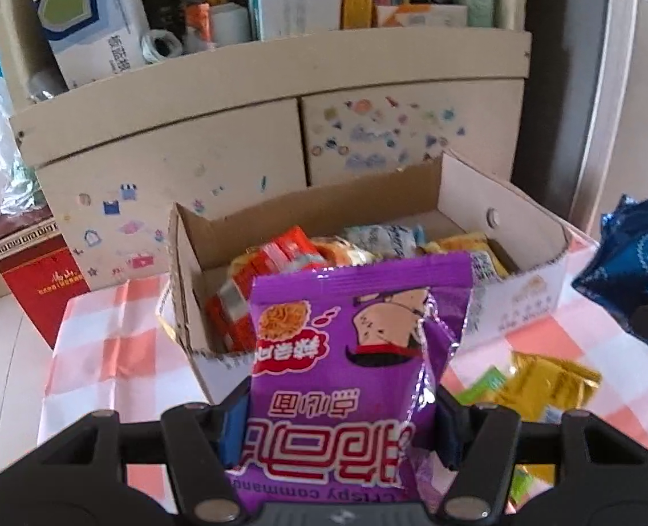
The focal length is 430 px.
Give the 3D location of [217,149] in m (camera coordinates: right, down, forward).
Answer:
(-0.101, -0.107, 0.383)

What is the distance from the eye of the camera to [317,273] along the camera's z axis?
157 millimetres

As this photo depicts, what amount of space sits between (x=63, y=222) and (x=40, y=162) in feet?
0.229

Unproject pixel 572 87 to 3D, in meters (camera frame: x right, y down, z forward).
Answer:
(0.313, -0.229, 0.439)

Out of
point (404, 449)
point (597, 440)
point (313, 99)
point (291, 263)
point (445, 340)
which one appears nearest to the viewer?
point (597, 440)

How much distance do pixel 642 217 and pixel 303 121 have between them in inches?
12.43

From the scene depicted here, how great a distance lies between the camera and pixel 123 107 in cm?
33.1

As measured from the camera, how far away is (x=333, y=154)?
422 mm

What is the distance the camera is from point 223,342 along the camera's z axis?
30.6cm

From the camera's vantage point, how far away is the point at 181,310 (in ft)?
0.817

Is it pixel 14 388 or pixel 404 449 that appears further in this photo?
pixel 14 388

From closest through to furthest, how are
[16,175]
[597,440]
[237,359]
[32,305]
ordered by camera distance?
[597,440] → [237,359] → [16,175] → [32,305]

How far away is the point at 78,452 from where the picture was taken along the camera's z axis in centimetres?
7.2

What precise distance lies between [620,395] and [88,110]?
502 millimetres

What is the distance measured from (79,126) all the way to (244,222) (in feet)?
0.614

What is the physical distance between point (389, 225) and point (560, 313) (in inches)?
7.86

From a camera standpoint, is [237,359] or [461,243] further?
[461,243]

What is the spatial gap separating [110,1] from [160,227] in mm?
232

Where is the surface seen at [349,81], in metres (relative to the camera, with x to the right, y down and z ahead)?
(0.023, -0.174, 0.380)

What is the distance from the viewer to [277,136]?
0.393 m

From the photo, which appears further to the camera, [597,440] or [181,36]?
[181,36]

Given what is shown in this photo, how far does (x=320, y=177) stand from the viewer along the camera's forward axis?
1.422 feet

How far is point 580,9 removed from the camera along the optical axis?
375 mm
